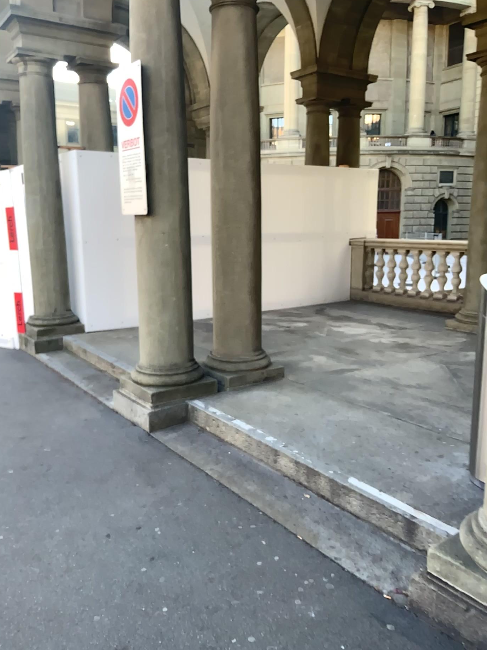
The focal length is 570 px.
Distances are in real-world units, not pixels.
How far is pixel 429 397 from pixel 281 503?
1.71m

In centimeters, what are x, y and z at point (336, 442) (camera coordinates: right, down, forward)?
(57, 72, 345)

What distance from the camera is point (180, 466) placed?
138 inches

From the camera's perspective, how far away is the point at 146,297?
429 centimetres

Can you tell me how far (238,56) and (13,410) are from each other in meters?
3.33

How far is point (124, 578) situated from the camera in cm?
244

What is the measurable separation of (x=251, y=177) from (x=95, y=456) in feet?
7.91

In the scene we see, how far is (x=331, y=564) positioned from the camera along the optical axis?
2489 millimetres

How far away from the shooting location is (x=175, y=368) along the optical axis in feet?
14.3

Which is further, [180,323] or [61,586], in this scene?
[180,323]

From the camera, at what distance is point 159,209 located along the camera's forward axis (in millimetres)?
4127

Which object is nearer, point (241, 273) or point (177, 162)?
point (177, 162)

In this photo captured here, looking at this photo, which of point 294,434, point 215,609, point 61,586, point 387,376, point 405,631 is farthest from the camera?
point 387,376

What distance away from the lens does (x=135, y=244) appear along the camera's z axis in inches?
168

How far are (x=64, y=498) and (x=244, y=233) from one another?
2.41 m

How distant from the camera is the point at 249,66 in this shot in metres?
4.35

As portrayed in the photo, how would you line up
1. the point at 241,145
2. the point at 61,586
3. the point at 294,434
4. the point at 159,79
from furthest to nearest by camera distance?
the point at 241,145 → the point at 159,79 → the point at 294,434 → the point at 61,586

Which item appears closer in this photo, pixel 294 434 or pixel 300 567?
pixel 300 567

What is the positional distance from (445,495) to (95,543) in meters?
1.70

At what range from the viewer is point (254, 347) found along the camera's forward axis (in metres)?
4.74

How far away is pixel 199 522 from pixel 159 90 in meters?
2.90

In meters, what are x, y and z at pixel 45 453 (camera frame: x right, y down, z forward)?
(-1.32, 0.86, 3.78)

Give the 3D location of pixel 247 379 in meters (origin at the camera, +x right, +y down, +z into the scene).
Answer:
(0.03, 0.45, 4.65)
